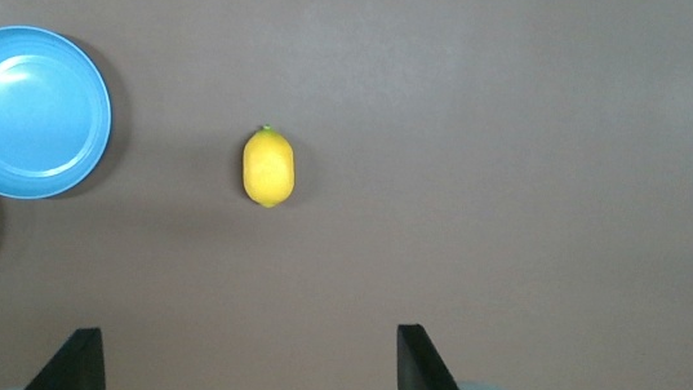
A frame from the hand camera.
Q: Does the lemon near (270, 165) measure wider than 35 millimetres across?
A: Yes
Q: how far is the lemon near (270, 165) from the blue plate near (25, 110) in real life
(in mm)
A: Approx. 299 millimetres
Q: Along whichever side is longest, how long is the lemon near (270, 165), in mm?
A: Approx. 90 millimetres
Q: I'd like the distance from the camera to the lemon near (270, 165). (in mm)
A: Approx. 544 millimetres
